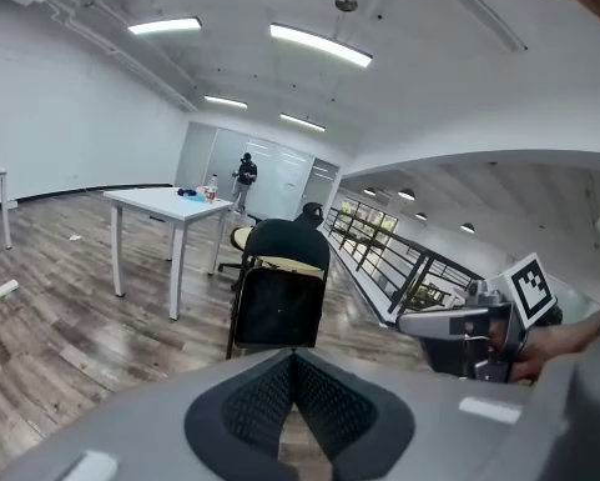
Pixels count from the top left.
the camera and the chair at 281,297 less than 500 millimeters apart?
No.
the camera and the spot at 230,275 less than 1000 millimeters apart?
No.
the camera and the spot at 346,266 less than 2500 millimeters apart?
No.
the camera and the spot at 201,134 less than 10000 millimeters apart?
Yes.
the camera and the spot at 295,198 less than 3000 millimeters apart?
No.
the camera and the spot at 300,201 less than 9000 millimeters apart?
Yes.
